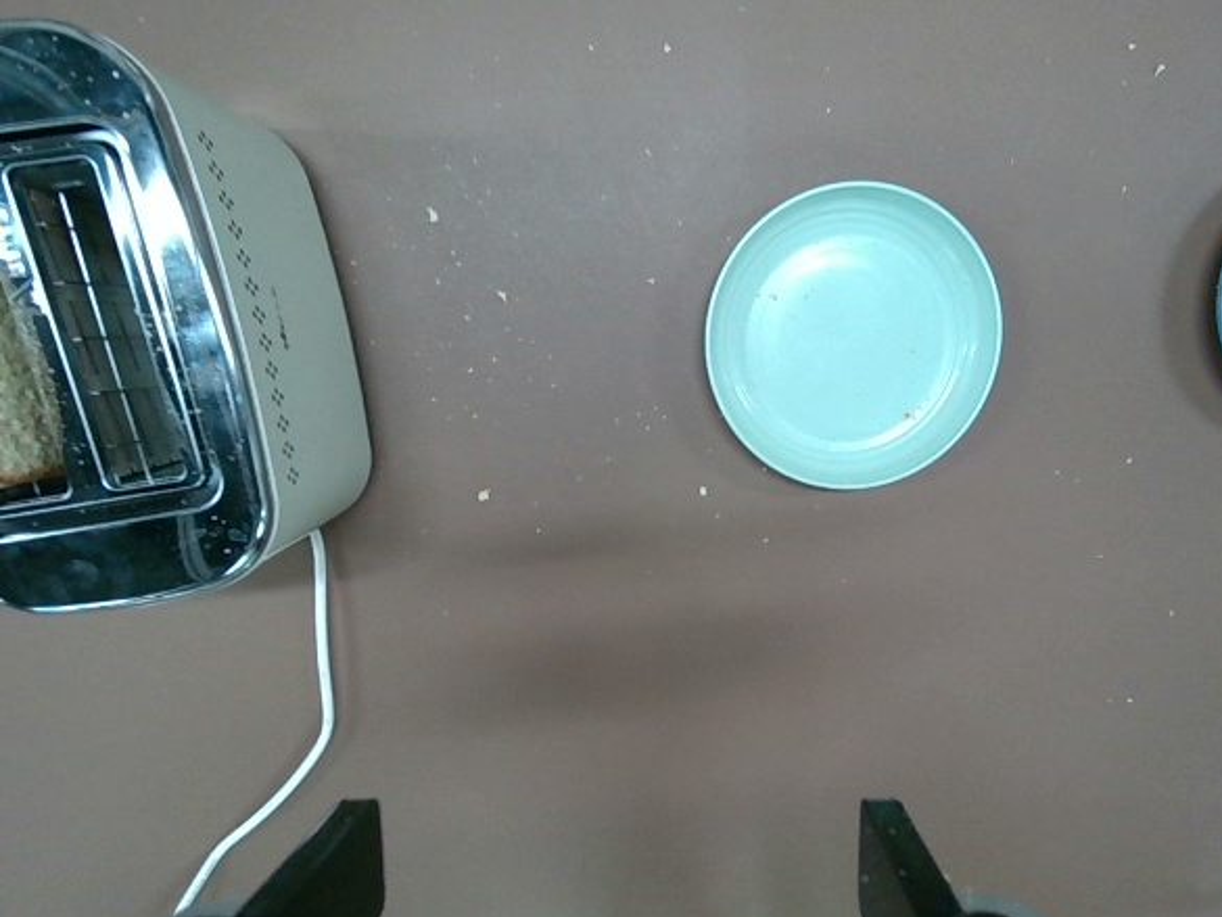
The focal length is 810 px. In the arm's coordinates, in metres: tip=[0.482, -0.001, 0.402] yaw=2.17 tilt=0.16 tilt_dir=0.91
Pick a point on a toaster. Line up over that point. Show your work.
Toaster: at (174, 308)
Going straight down, the gripper lands at: (630, 458)
Error right in the image ≈ -0.193 m
Error up in the image ≈ 0.104 m
Image right, in the arm's axes = (cos(yaw), sin(yaw)) = (cos(2.17), sin(2.17)) = (-0.564, 0.826)
Image up, in the arm's axes = (-sin(yaw), cos(yaw)) = (-0.826, -0.564)
Move = error right * image right + error up * image up = -0.193 * (-0.564, 0.826) + 0.104 * (-0.826, -0.564) = (0.023, -0.218) m
New position = tip + move = (0.482, -0.001) + (0.023, -0.218) = (0.505, -0.219) m
Distance to move = sqrt(0.023^2 + (-0.218)^2) = 0.219 m
Lined up to begin with (within 0.02 m)? 0.219 >= 0.02, so no
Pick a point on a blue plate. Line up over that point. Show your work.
Blue plate: at (857, 314)
Going straight down, the gripper lands at: (630, 458)
Error right in the image ≈ 0.155 m
Error up in the image ≈ 0.094 m
Image right, in the arm's axes = (cos(yaw), sin(yaw)) = (cos(2.17), sin(2.17)) = (-0.564, 0.826)
Image up, in the arm's axes = (-sin(yaw), cos(yaw)) = (-0.826, -0.564)
Move = error right * image right + error up * image up = 0.155 * (-0.564, 0.826) + 0.094 * (-0.826, -0.564) = (-0.165, 0.075) m
New position = tip + move = (0.482, -0.001) + (-0.165, 0.075) = (0.317, 0.074) m
Distance to move = sqrt((-0.165)^2 + 0.075^2) = 0.181 m
Lined up to begin with (within 0.02 m)? 0.181 >= 0.02, so no
